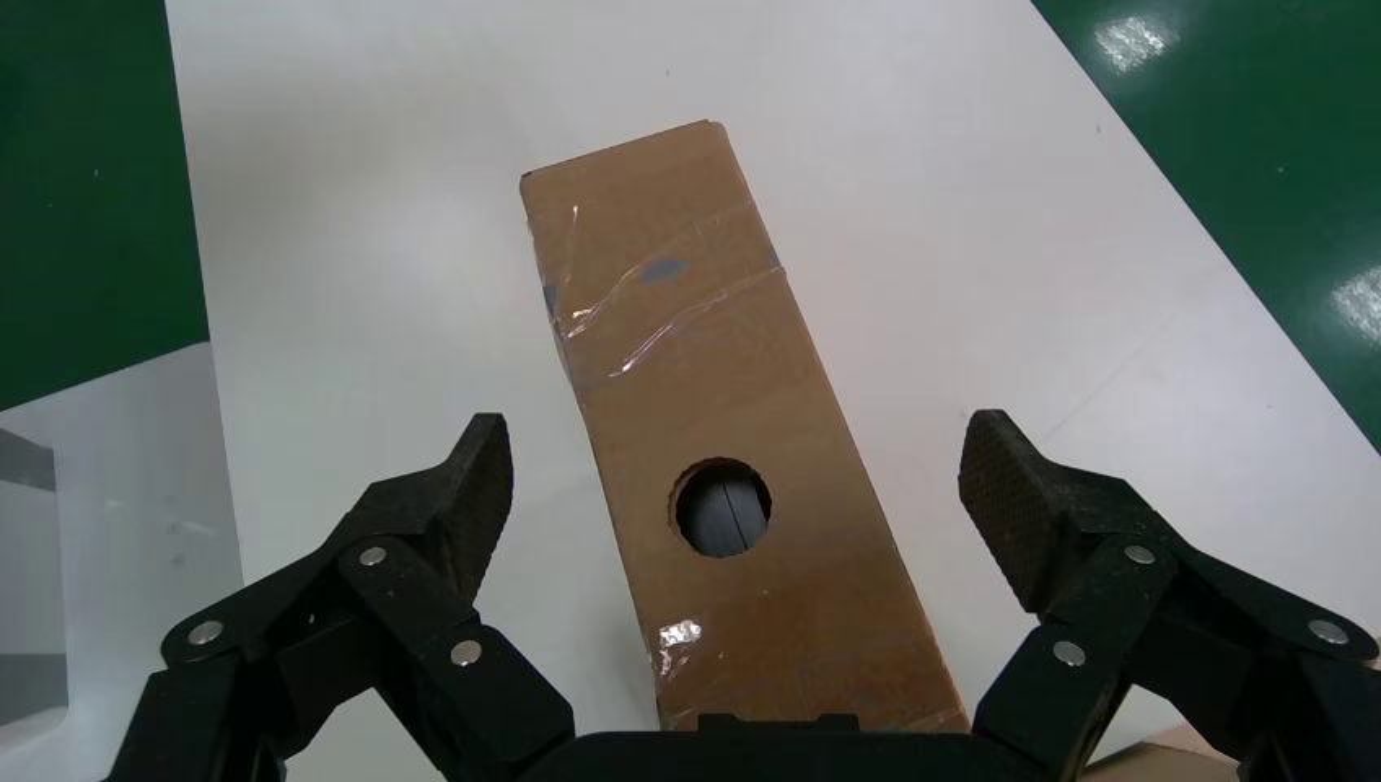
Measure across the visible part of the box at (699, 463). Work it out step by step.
True size ≈ 5.2 cm
Edge pixels: (604, 492), (845, 421)
Size in pixels = √((845 − 604)² + (492 − 421)²) = 251 px
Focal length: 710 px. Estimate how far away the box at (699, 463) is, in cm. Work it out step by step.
Distance = focal length × true size ÷ size in pixels = 710 × 5.2 ÷ 251 = 14.7 cm
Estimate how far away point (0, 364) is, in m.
1.201
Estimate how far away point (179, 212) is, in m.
1.261
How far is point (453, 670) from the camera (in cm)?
7.8
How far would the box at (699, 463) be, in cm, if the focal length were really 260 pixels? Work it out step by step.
Distance = focal length × true size ÷ size in pixels = 260 × 5.2 ÷ 251 = 5.4 cm
